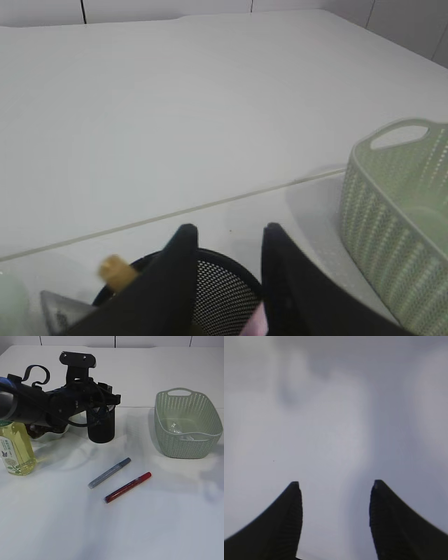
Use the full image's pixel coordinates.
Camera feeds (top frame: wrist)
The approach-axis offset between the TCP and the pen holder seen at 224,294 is 3.8 centimetres.
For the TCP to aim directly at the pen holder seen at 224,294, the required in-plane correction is 0.2 centimetres to the left and 5.6 centimetres down.
